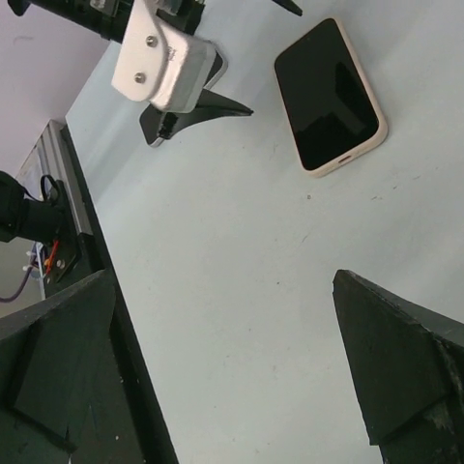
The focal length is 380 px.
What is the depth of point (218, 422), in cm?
32.3
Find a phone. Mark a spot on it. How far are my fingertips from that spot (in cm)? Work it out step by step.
Where the fingertips would meet: pixel (223, 277), depth ≈ 14.9 cm
Phone: pixel (336, 121), depth ≈ 31.7 cm
Forward = object depth - fingertip depth = 31.7 - 14.9 = 16.8 cm
Right of the fingertips ≈ 9.4 cm
Down from the fingertips ≈ -11.2 cm
Distance = sqrt(forward^2 + right^2 + down^2) = sqrt(16.8^2 + 9.4^2 + (-11.2)^2) = 22.3 cm
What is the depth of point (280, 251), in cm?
33.0
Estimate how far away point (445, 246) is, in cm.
24.6
